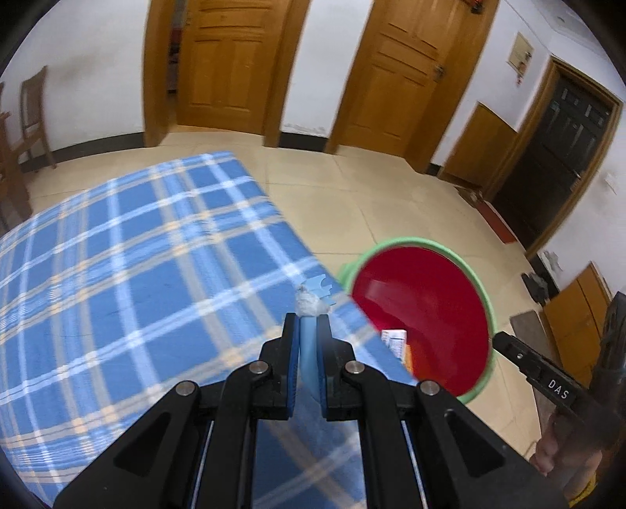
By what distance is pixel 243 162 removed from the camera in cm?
136.9

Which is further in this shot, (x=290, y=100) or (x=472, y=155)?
(x=472, y=155)

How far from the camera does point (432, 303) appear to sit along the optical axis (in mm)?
390

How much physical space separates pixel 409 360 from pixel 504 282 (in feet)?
4.574

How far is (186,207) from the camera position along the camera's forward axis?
0.246m

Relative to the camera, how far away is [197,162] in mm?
310

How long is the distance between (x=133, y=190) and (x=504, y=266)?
205.1cm

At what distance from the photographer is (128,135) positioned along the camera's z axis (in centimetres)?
118.6

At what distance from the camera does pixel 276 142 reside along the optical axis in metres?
1.548

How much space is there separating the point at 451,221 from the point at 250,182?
1.672 m

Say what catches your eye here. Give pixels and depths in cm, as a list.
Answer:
- white wad [309,304]: 12.8 cm
- light blue plastic stick [307,349]: 11.1 cm
- plaid-covered table [117,274]: 17.3 cm

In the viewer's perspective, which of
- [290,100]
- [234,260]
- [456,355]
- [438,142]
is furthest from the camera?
[438,142]

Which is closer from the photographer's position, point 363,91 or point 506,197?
point 363,91

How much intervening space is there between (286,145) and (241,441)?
1764 mm

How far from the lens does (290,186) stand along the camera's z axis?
1300 millimetres

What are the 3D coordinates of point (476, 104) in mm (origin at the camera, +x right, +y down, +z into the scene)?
(1432, -1329, 1370)

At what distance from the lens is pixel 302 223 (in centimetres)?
112.2

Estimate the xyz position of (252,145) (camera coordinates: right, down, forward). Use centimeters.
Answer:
(-40.4, -79.9, 153.7)
